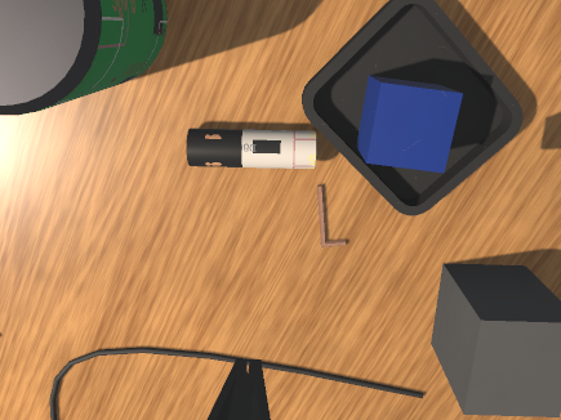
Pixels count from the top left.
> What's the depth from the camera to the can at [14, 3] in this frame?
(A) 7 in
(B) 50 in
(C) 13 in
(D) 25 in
A
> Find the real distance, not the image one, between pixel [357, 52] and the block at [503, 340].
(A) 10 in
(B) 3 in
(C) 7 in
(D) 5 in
C
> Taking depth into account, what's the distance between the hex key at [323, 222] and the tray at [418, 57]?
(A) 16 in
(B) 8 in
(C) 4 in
C
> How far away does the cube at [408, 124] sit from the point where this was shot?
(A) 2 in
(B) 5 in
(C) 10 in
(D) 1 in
C
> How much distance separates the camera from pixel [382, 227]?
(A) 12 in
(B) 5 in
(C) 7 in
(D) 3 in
A
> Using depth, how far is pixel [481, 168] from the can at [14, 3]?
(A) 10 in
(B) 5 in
A
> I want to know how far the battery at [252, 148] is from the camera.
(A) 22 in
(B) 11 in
B
